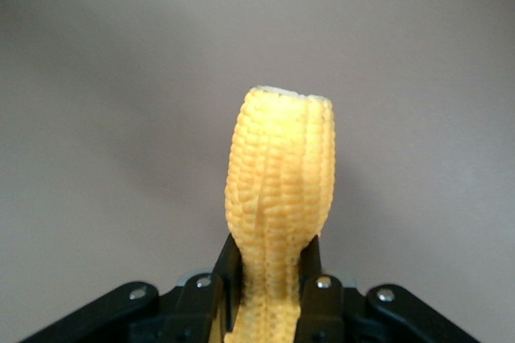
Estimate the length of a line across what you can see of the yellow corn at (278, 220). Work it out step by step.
Physical size: about 3.8 cm
Endpoints: (226, 214), (321, 226)
Apparent size = sqrt((321 - 226)^2 + (226 - 214)^2) = 96 px
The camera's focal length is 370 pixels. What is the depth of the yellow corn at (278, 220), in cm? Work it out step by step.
Distance = focal length * physical size / apparent size = 370 * 3.8 / 96 = 14.6 cm
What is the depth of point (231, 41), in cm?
30.7
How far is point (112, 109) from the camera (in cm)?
31.4
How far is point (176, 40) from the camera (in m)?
0.305
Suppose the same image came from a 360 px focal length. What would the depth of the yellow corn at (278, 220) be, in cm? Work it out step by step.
Distance = focal length * physical size / apparent size = 360 * 3.8 / 96 = 14.2 cm
